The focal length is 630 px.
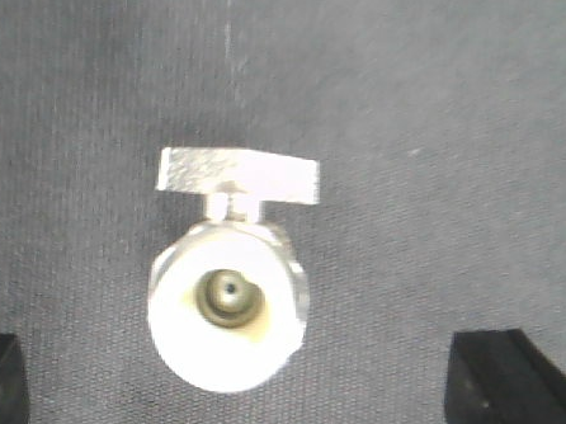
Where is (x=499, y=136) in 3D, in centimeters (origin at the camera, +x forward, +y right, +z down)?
(21.5, 7.1, -2.5)

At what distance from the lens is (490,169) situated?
0.216m

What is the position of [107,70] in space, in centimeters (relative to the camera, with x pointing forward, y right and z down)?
(20.9, -6.0, -4.8)

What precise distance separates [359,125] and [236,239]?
0.089m

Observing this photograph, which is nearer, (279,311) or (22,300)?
(279,311)

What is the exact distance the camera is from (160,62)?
21.0cm

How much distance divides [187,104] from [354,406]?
118 millimetres

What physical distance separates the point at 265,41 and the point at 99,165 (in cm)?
7.0

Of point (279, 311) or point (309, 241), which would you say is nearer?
point (279, 311)

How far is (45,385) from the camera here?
0.696ft

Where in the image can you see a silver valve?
[226, 304]

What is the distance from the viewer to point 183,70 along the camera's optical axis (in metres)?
0.210

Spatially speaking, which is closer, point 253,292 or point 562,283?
point 253,292

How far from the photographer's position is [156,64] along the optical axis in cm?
20.9

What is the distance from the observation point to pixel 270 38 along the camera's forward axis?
21.0 centimetres

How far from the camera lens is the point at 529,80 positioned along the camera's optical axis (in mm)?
215

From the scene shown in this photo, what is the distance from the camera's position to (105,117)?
0.686 feet

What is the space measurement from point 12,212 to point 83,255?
0.093 feet
